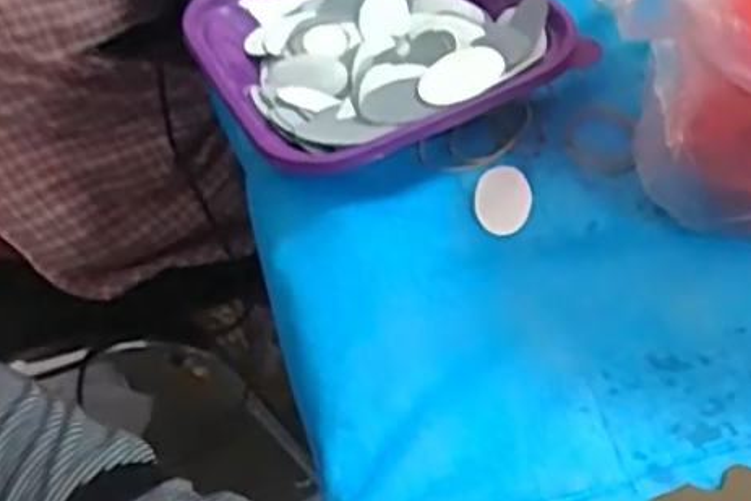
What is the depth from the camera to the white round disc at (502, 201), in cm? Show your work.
Edges: (502, 164), (502, 238)
True size parallel to the image plane ≈ 3.7 cm
Size in the image = 238 − 164 = 74 px
Focal length ≈ 920 px
Depth = focal length × true size ÷ size in the image = 920 × 3.7 ÷ 74 = 46.0 cm
